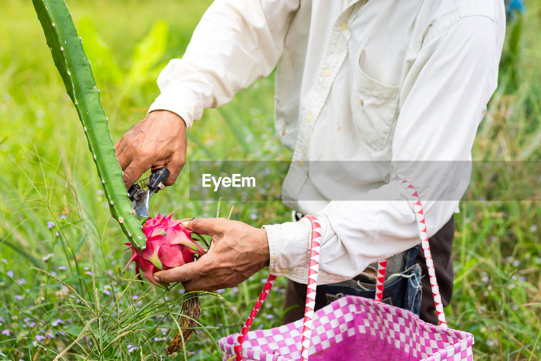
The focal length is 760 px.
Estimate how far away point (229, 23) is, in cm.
135.7
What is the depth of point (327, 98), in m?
1.340
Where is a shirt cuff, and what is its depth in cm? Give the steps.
Pixel: (289, 249)
Edges: (288, 221), (291, 280)
Span in pixels = sqrt((291 - 288)**2 + (280 - 221)**2) = 59 px
True span ~ 8.5 cm
Distance = focal length * true span / span in pixels = 760 * 8.5 / 59 = 109.5 cm
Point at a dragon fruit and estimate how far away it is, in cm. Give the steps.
Pixel: (164, 247)
Edges: (124, 271), (187, 229)
Span in pixels = sqrt((187 - 124)**2 + (271 - 229)**2) = 76 px
True span ~ 11.1 cm
Distance = focal length * true span / span in pixels = 760 * 11.1 / 76 = 111.0 cm
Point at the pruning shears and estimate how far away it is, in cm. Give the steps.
Pixel: (147, 189)
Edges: (133, 209), (164, 166)
Span in pixels = sqrt((164 - 133)**2 + (209 - 166)**2) = 53 px
True span ~ 8.4 cm
Distance = focal length * true span / span in pixels = 760 * 8.4 / 53 = 120.5 cm
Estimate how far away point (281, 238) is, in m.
1.092
